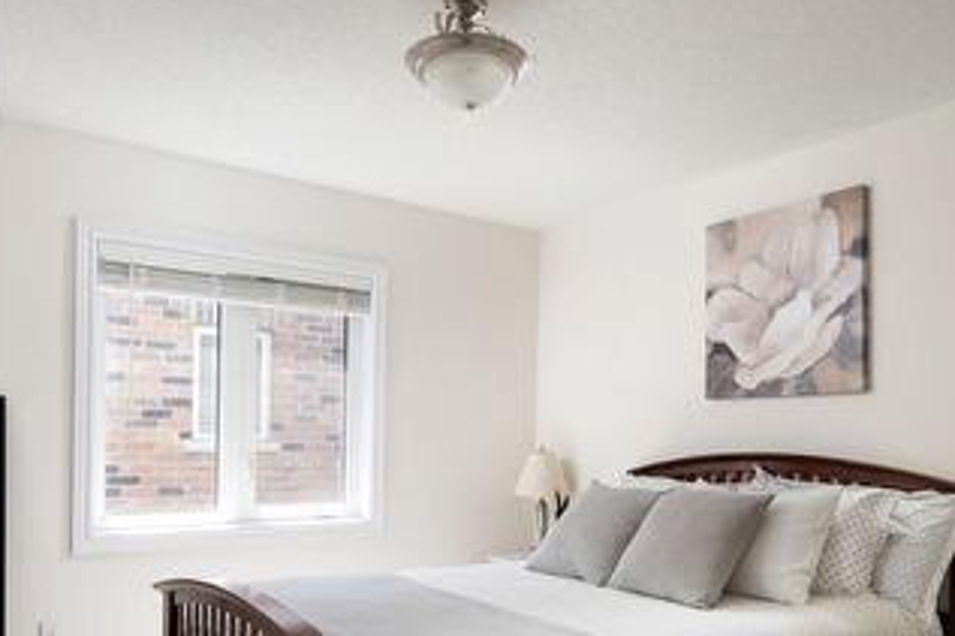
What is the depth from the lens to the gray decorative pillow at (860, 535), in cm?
264.8
